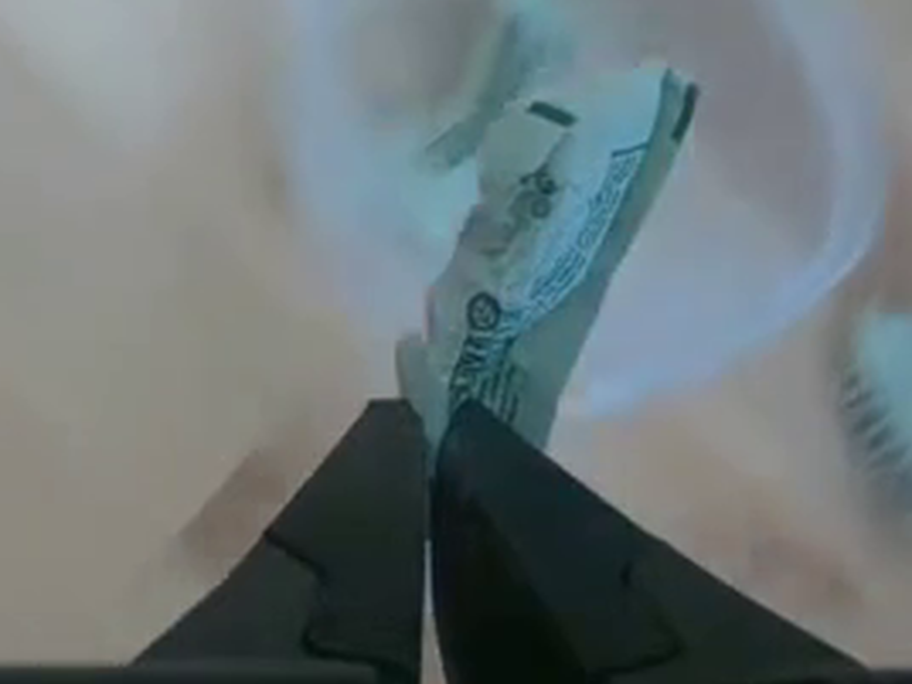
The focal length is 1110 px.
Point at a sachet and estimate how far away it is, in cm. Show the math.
Location: (546, 229)
Edge pixels: (463, 222), (608, 290)
Apparent size = √((608 - 463)² + (290 - 222)²) = 160 px
Physical size ≈ 1.5 cm
Distance from the camera = focal length × physical size / apparent size = 1110 × 1.5 / 160 = 10.4 cm
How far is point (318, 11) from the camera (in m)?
0.210
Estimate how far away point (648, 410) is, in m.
0.225
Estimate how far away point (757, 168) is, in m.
0.236
